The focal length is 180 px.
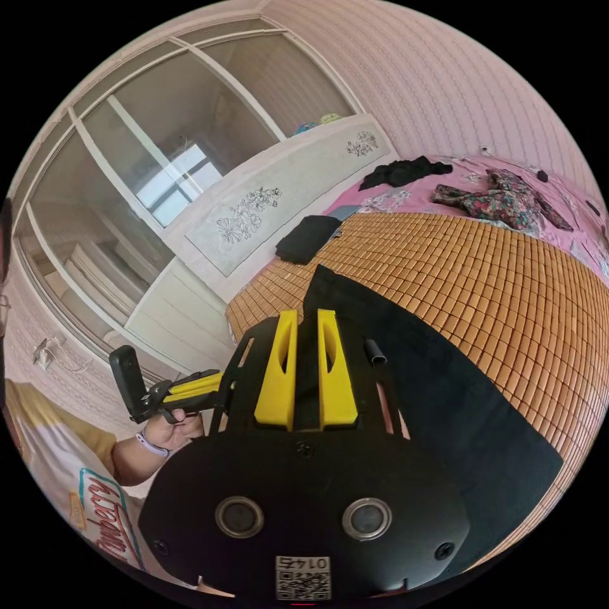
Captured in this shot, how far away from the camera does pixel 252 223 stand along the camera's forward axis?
85.9 cm

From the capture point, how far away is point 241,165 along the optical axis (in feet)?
2.398

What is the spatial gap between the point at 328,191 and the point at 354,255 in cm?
67.6

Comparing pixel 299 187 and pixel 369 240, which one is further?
pixel 299 187

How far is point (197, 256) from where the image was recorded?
0.803m

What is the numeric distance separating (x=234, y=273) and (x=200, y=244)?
24.1 cm

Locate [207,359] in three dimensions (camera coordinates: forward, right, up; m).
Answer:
(1.193, -0.716, -0.375)

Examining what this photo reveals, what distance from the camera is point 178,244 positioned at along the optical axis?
29.27 inches

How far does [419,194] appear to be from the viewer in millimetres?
622

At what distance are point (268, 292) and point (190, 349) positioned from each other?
2.684 ft

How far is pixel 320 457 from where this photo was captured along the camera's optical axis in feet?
0.136

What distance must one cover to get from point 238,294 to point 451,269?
92.2 cm

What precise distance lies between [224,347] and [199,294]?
0.440 m

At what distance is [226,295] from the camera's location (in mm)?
930

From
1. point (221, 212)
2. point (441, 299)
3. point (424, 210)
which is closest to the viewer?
point (441, 299)

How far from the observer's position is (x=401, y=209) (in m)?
0.619

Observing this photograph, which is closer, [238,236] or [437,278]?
[437,278]

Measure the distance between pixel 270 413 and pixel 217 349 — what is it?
1.325 meters

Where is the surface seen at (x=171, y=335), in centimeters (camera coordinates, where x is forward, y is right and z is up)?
(99.7, -87.8, -17.8)

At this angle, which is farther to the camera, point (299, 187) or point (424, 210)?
point (299, 187)

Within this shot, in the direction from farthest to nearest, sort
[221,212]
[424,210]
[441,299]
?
[221,212]
[424,210]
[441,299]

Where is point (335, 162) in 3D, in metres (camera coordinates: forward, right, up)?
(0.919, 0.217, 0.955)

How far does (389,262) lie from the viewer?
469 millimetres
